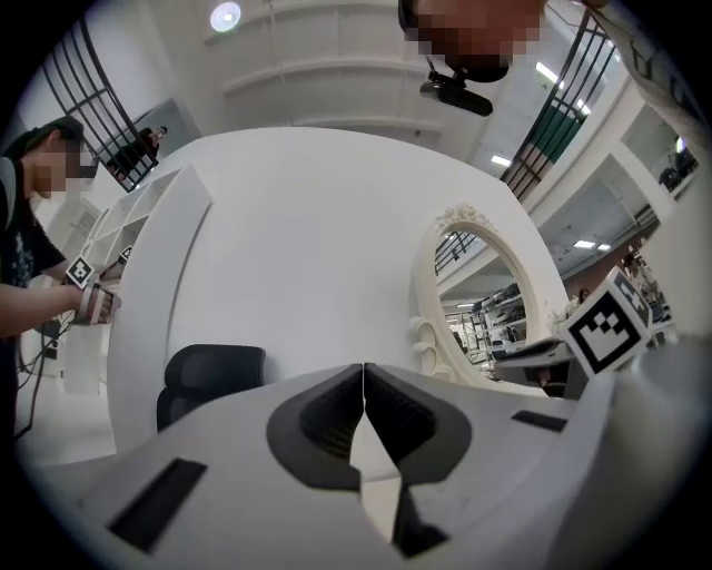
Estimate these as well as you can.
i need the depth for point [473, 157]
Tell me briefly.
In camera coordinates, point [473, 157] has a depth of 117.4 inches.
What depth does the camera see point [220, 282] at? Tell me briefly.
The distance from the camera to point [220, 282] is 20.8 inches.
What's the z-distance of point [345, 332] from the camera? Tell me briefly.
Point [345, 332] is at a depth of 19.0 inches.
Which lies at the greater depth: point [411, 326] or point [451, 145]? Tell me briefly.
Between point [411, 326] and point [451, 145], the object deeper in the scene is point [451, 145].
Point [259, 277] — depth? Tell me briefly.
Along the camera's viewing axis, point [259, 277] is 21.3 inches out.
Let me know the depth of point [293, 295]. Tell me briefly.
The distance from the camera to point [293, 295] is 20.5 inches.
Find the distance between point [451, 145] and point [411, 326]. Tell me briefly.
Measured in 3D, the distance from point [451, 145] to point [411, 326] is 197.8 inches.
